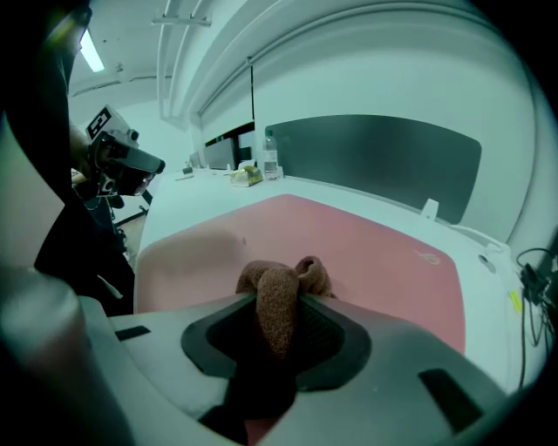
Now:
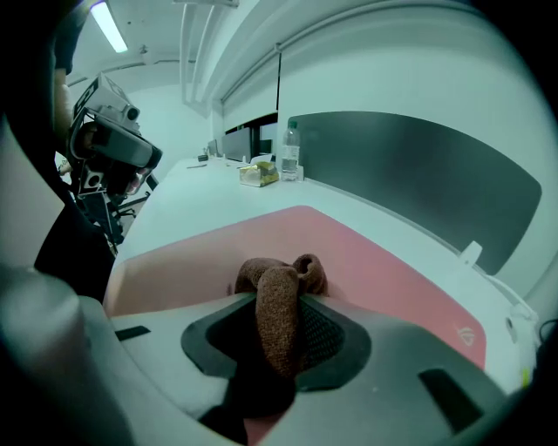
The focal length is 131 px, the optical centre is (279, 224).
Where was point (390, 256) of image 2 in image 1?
[353, 216]
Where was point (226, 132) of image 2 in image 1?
[206, 144]
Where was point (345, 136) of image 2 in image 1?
[313, 137]
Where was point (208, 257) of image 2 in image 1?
[222, 230]
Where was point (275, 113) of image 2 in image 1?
[252, 122]
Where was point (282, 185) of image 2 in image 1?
[267, 183]
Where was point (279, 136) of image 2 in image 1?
[258, 143]
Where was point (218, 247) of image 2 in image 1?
[227, 225]
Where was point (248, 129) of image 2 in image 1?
[229, 139]
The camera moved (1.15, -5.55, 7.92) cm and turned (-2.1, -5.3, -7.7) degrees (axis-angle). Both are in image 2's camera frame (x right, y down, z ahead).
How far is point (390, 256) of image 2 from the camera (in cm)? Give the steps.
Same point in image 1: (353, 216)
Lens distortion: too large to triangulate
Depth ≈ 17.3 cm
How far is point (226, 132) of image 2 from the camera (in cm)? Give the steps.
Same point in image 1: (206, 144)
Lens distortion: too large to triangulate
Depth ≈ 193.4 cm
